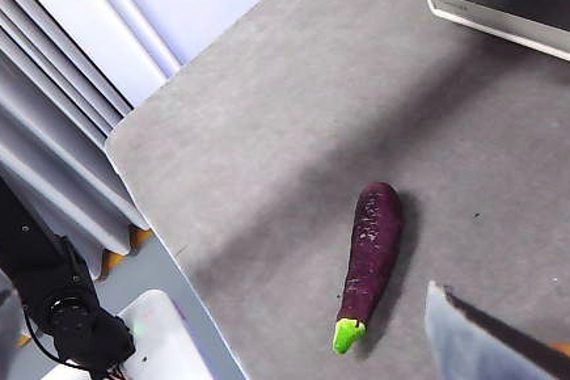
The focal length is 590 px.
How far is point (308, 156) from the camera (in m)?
0.677
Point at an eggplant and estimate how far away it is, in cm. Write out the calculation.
Position in the image: (376, 227)
Endpoints: (348, 265), (391, 273)
Size in pixels = √((391 - 348)² + (273 - 265)²) = 44 px
Actual size ≈ 3.7 cm
Depth = focal length · actual size / size in pixels = 590 · 3.7 / 44 = 49.6 cm
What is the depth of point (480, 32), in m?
0.657
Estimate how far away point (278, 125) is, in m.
0.736
